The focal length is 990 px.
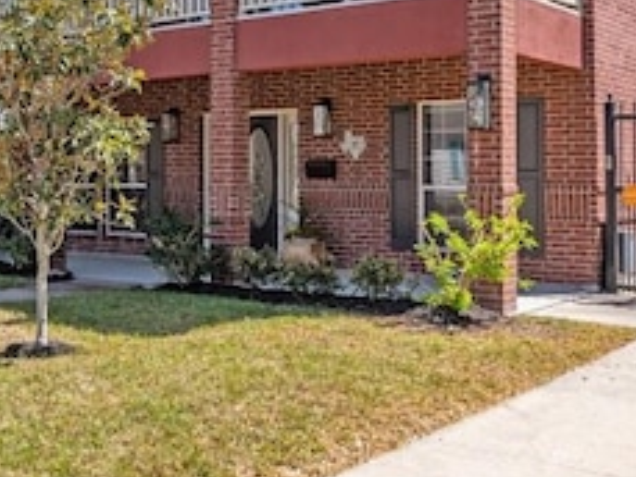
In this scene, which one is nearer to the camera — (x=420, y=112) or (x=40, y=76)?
(x=40, y=76)

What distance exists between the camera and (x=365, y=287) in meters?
10.4

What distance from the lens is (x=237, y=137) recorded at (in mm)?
11656

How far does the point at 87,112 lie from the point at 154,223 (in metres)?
6.25

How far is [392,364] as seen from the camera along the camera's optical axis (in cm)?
745

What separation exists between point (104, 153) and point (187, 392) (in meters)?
2.09

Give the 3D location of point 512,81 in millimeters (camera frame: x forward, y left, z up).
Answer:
(9899, -1852, 1545)

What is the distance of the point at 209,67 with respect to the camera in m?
11.9

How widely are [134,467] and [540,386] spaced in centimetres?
349

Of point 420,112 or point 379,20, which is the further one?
point 420,112

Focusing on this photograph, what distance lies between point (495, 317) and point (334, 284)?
1973 millimetres

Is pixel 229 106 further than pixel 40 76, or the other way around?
pixel 229 106

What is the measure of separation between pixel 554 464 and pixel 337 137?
8592mm

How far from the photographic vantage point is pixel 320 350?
779 cm

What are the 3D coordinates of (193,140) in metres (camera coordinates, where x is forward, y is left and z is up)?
(15.19, 1.95, 1.54)

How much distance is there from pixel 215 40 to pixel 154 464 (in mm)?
7647

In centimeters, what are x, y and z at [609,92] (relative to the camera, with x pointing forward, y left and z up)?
(1233, -342, 177)

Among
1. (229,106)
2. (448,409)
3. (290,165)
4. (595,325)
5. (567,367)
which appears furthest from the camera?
(290,165)

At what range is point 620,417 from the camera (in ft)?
21.7

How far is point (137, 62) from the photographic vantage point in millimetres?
12839

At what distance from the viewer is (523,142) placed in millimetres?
12509

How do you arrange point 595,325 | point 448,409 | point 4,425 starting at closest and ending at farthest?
point 4,425 → point 448,409 → point 595,325

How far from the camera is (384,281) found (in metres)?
10.3
